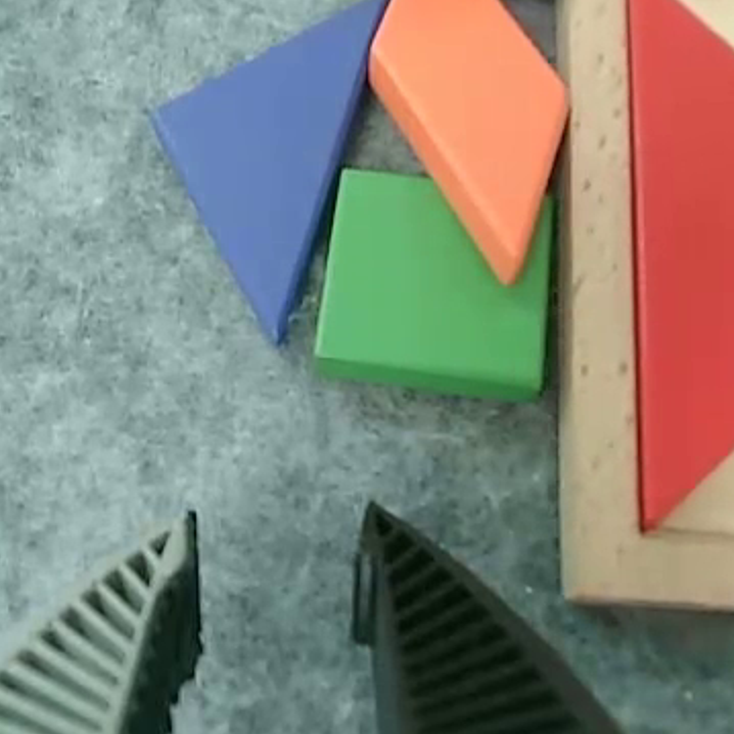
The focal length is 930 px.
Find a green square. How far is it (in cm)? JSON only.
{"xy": [418, 311], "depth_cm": 14.0}
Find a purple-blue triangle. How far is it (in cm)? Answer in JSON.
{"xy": [254, 138], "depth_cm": 15.0}
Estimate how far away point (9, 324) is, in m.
0.152
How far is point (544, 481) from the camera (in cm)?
14.3
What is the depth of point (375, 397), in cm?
14.6
